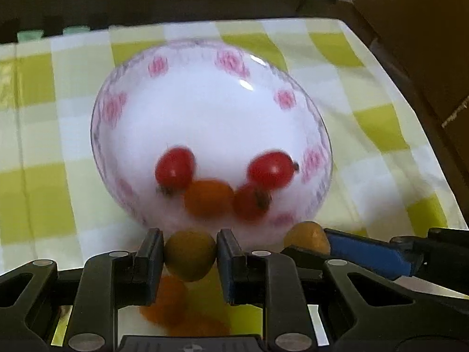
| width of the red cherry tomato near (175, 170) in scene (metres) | 0.027 |
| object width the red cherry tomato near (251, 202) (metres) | 0.024 |
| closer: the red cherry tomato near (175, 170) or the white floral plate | red cherry tomato |
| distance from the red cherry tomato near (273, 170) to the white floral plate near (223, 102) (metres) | 0.081 |
